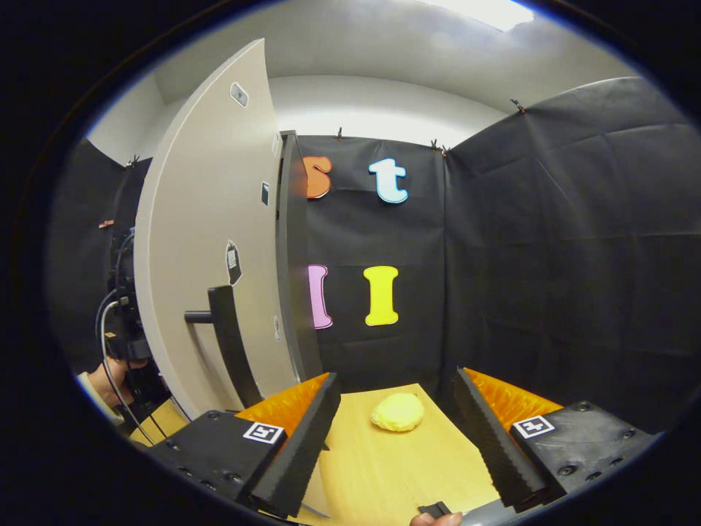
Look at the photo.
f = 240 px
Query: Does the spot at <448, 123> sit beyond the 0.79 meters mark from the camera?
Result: Yep
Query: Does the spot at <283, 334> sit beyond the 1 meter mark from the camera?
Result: Nope
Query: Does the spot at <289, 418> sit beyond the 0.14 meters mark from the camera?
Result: Nope
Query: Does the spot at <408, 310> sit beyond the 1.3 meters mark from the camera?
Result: Nope
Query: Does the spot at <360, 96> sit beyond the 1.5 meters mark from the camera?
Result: Nope
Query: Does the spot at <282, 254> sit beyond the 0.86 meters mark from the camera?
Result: Nope
